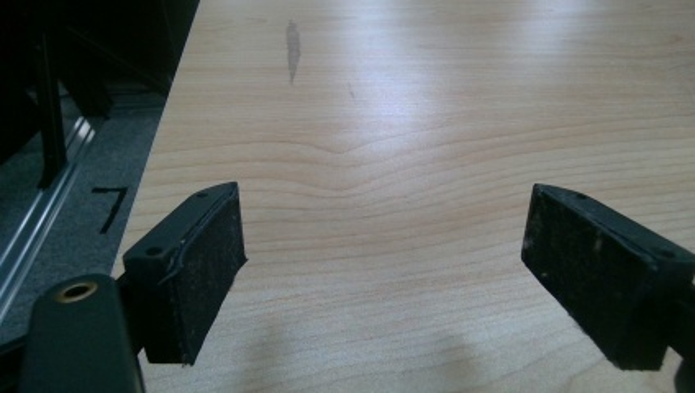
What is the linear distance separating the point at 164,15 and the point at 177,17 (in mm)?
41

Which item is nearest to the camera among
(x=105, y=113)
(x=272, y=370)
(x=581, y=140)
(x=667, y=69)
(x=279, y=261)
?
(x=272, y=370)

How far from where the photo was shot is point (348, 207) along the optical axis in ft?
0.576

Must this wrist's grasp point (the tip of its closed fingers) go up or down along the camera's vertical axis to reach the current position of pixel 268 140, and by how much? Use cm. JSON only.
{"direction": "up", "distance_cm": 3.5}

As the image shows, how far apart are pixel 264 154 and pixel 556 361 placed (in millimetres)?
164

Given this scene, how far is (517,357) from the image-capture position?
0.130 meters

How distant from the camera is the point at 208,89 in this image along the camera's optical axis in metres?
0.239

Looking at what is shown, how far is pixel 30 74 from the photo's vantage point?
1017mm

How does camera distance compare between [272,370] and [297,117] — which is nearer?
[272,370]

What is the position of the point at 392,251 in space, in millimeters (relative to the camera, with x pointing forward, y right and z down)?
(160, 20, 24)

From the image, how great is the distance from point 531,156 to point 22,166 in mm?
1515

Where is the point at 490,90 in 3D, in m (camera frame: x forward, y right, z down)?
(0.242, 0.098, -0.072)

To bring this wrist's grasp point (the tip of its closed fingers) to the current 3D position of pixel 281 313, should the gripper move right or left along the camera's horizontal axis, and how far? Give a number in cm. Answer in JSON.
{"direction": "left", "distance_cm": 3.6}

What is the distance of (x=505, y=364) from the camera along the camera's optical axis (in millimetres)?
128

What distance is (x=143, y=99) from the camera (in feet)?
4.658

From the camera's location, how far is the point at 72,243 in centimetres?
98.0

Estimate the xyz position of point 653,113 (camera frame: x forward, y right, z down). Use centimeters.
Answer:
(22.7, 19.6, -5.3)

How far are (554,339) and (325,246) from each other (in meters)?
0.098

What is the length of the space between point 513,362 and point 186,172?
174 mm

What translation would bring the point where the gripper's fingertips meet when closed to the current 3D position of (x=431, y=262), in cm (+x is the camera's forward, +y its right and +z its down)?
(4.4, 2.7, 2.7)

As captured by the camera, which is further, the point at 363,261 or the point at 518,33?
the point at 518,33

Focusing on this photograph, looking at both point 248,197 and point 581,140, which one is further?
point 581,140

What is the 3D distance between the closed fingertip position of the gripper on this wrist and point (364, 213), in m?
0.062

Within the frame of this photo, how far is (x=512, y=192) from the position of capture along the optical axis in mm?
182

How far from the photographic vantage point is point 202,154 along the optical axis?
0.198m

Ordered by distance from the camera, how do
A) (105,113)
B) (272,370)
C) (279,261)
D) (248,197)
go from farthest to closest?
1. (105,113)
2. (248,197)
3. (279,261)
4. (272,370)
